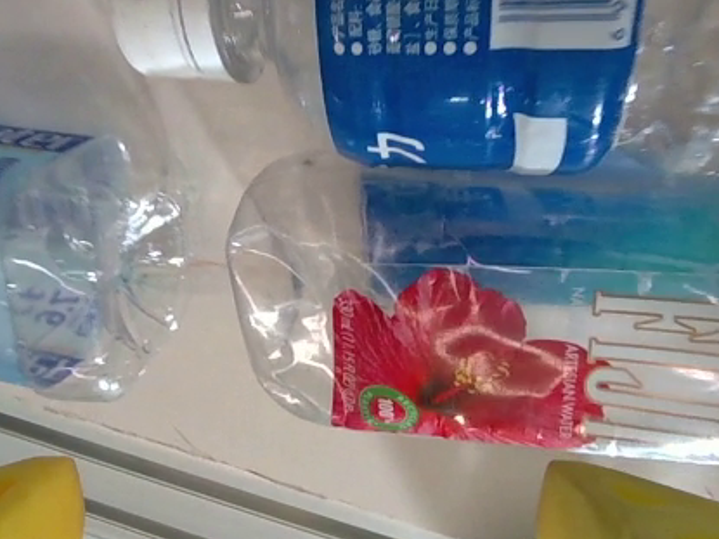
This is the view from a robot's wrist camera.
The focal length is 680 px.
> How far does the camera sit from the red flower label near (482,354)? Roughly is fine. Tell me briefly.
13 cm from the camera.
> Is the spot at (574,418) farther from the camera than the spot at (137,373), or is it the other way around? Tell me briefly.
I think the spot at (137,373).
> Let me know the depth of the spot at (213,172). Roughly is fine. Tell me briefly.
18 cm, roughly.
> Give the depth of the spot at (330,364) relative to the camera. Roughly is fine. Tell me briefly.
Somewhere near 14 cm.
